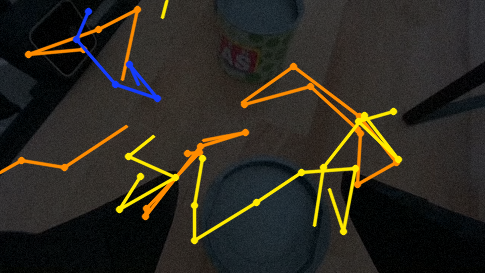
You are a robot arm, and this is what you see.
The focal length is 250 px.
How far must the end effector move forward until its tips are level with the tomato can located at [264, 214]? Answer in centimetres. 1.2
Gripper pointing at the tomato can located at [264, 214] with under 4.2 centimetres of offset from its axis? Yes.
